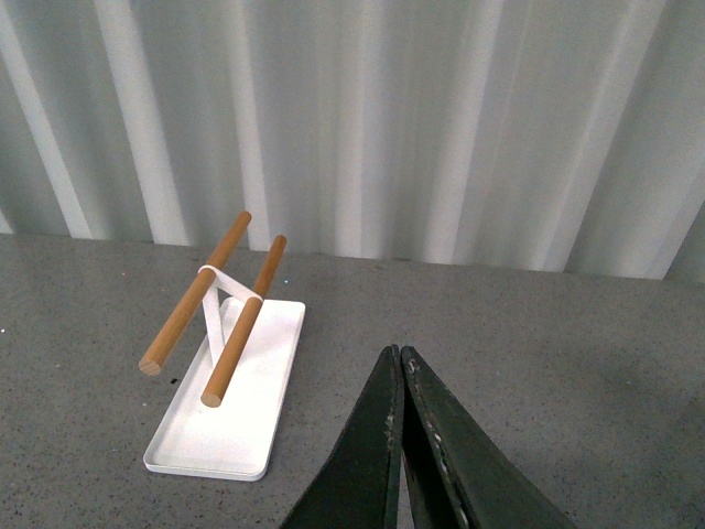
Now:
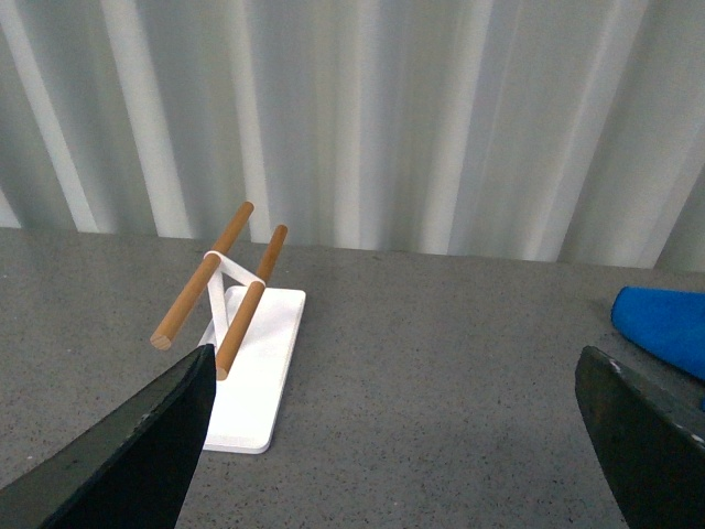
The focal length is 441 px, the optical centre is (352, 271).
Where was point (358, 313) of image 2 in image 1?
[359, 326]
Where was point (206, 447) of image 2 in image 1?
[199, 474]
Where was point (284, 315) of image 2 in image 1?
[283, 329]
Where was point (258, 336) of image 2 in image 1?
[256, 352]
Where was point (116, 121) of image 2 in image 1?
[110, 125]
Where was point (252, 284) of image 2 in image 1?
[249, 301]
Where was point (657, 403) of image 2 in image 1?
on the gripper
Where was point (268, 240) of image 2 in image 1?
[267, 249]
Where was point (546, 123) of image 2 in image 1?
[556, 130]
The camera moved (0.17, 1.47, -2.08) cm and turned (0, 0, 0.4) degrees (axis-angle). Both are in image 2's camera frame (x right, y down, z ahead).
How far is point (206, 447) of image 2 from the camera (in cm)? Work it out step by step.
Match in image 1: (199, 474)
Lens distortion: small
Corrected for the turn = (199, 474) rotated by (0, 0, -0.4) degrees = (200, 475)
Shift in y = 475 - 447 = 28 px
Pixels from centre = 475 - 271 = 204 px
Depth = (focal length · move down - pixels from centre · move ahead) / shift = (441 · 1.47 - 204 · (-2.08)) / 28 = (648.27 - (-424.32)) / 28 = 1072.59 / 28 = 38.3 cm
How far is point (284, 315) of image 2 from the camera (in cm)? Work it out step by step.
Match in image 1: (283, 329)
Lens distortion: small
Corrected for the turn = (283, 329) rotated by (0, 0, -0.4) degrees = (283, 329)
Shift in y = 329 - 315 = 14 px
Pixels from centre = 329 - 271 = 58 px
Depth = (focal length · move down - pixels from centre · move ahead) / shift = (441 · 1.47 - 58 · (-2.08)) / 14 = (648.27 - (-120.64)) / 14 = 768.91 / 14 = 54.9 cm
